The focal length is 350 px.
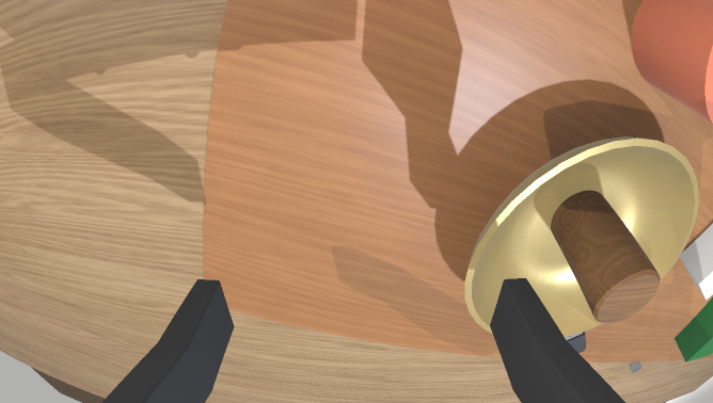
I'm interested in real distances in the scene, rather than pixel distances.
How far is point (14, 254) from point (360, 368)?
1.010 feet

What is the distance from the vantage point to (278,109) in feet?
0.414

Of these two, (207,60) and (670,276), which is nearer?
(207,60)

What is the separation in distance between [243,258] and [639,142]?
18.4cm

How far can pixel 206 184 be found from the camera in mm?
147

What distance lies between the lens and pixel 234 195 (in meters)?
0.150

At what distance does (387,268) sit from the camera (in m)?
0.174

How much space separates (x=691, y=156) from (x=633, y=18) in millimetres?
89

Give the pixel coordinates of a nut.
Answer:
(635,367)

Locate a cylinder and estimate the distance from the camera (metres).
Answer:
[603,257], 0.108 metres

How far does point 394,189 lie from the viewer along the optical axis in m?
0.146

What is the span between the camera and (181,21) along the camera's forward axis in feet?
0.350

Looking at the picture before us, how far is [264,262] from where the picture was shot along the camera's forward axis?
17.5cm

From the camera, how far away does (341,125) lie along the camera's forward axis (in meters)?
0.130

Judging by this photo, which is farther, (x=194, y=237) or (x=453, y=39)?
(x=194, y=237)

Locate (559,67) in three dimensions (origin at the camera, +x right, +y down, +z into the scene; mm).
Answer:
(76, -51, 110)

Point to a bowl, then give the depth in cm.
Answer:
[532,247], 15.8 cm

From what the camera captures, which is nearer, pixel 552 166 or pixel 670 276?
pixel 552 166

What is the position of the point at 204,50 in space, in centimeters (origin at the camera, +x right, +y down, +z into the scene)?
(-5.6, -5.6, 11.4)

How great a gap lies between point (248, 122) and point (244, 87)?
14mm

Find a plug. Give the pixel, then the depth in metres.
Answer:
(577, 341), 0.209 metres
